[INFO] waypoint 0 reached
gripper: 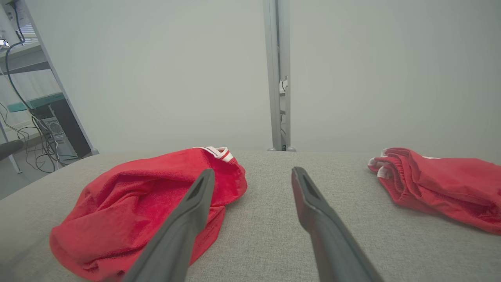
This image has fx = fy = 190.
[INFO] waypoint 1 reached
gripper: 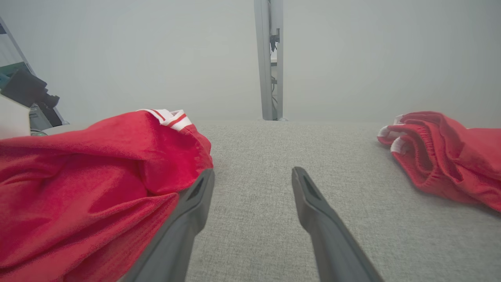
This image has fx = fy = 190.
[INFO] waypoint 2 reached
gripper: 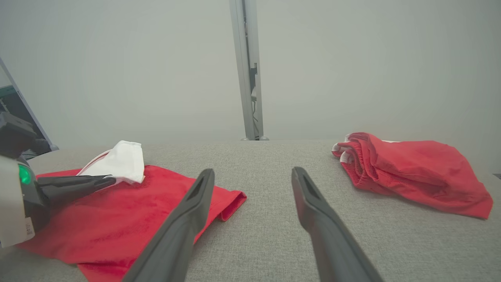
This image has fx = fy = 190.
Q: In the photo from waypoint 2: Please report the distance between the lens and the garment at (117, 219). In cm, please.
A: Around 23.1 centimeters.
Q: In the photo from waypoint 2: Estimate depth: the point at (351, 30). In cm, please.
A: Somewhere near 55.9 centimeters.
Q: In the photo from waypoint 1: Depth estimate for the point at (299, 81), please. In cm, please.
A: Close to 60.6 centimeters.
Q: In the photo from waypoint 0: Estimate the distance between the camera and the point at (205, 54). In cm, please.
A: Somewhere near 68.3 centimeters.
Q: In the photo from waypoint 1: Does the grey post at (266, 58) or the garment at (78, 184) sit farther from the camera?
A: Farther: the grey post
